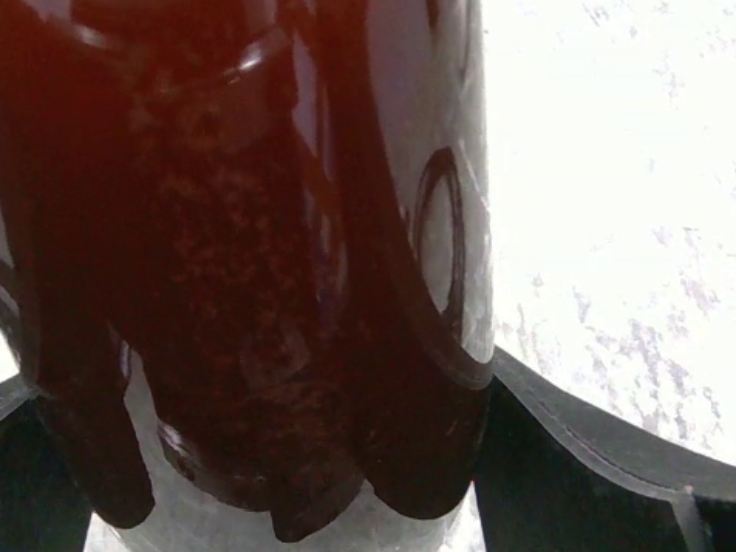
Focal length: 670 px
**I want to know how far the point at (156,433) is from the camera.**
0.086 m

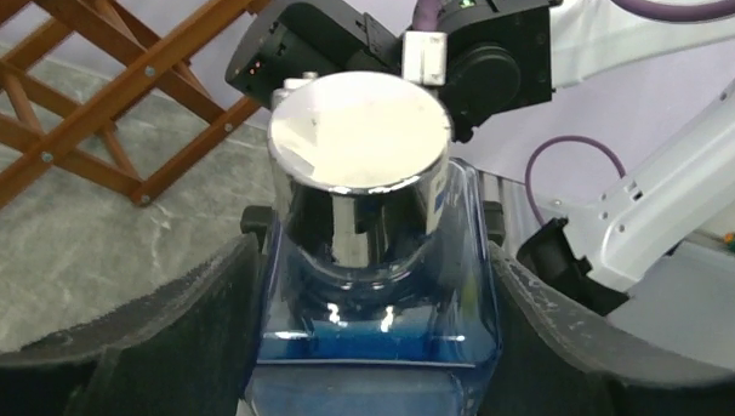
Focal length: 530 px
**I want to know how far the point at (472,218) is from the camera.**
0.128 m

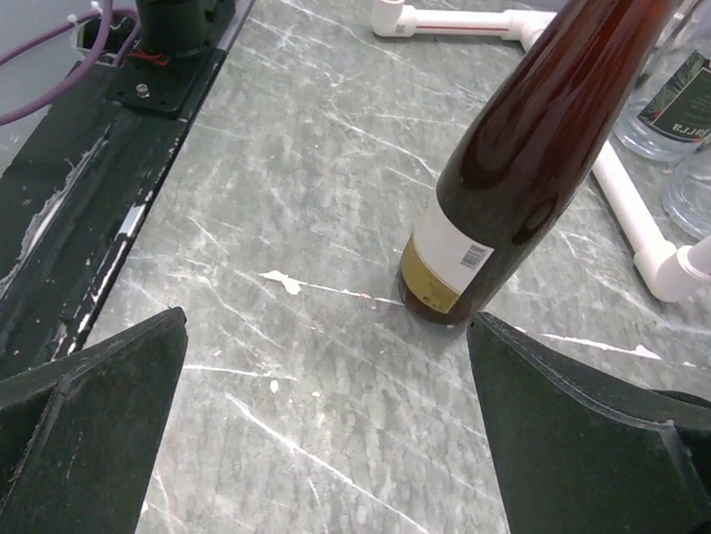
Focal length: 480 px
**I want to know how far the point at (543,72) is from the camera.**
0.219 m

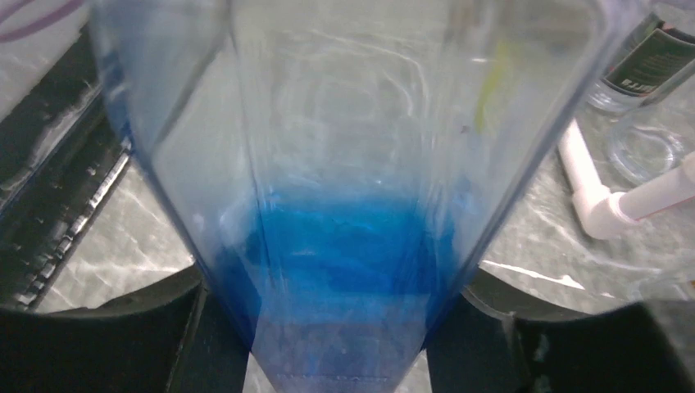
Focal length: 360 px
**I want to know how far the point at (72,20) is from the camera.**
0.384 m

